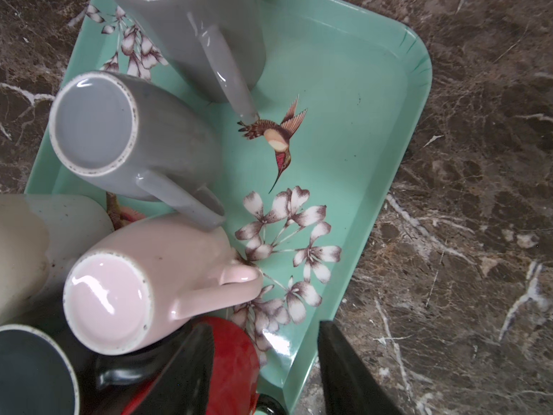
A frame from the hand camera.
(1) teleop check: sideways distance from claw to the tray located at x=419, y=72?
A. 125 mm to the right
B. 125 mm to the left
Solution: A
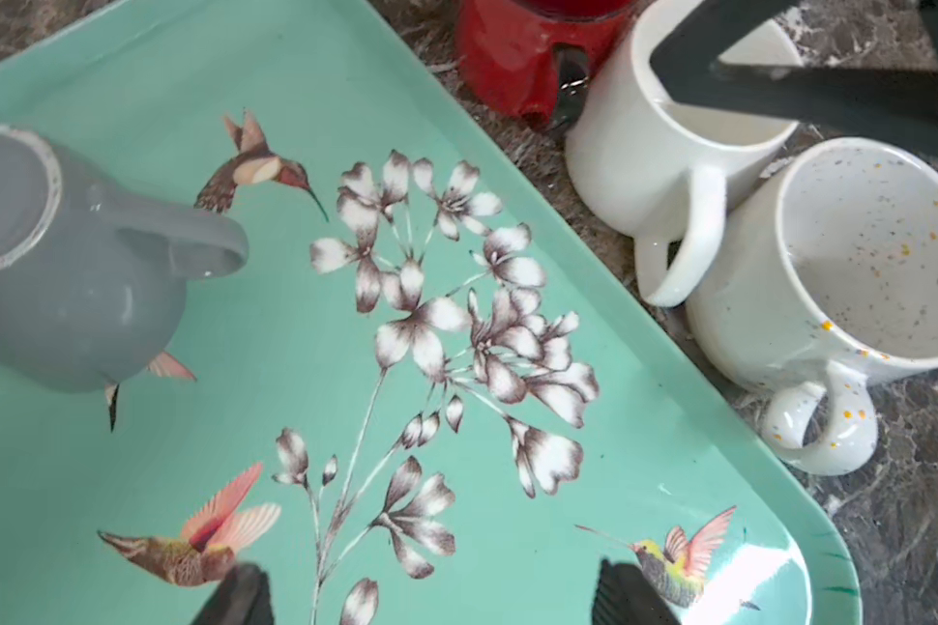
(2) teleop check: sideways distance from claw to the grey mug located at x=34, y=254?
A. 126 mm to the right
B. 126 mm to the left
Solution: B
